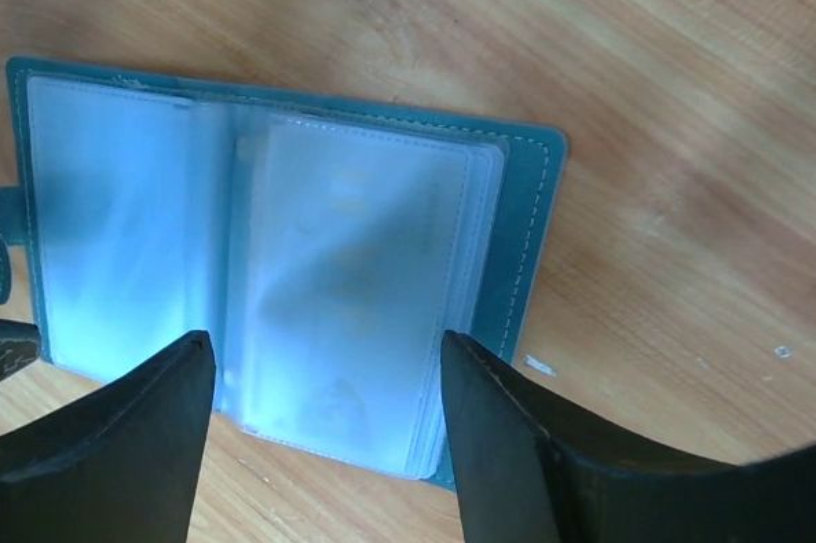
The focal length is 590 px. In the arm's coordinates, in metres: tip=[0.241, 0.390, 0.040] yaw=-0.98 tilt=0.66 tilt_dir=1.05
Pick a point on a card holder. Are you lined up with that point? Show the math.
Card holder: pixel (300, 223)
Spot straight below the gripper: (321, 330)
Error right in the picture ~ -0.004 m
Error up in the picture ~ 0.029 m
Picture right, in the arm's axes = (cos(yaw), sin(yaw)) = (cos(-0.98), sin(-0.98)) = (0.557, -0.830)
Picture up, in the arm's axes = (-sin(yaw), cos(yaw)) = (0.830, 0.557)
Move = error right * picture right + error up * picture up = -0.004 * (0.557, -0.830) + 0.029 * (0.830, 0.557) = (0.022, 0.019) m
New position = tip + move = (0.241, 0.390) + (0.022, 0.019) = (0.263, 0.409) m
Length of the move = sqrt(0.022**2 + 0.019**2) = 0.029 m
Lined up (within 0.02 m)? 0.029 >= 0.02, so no
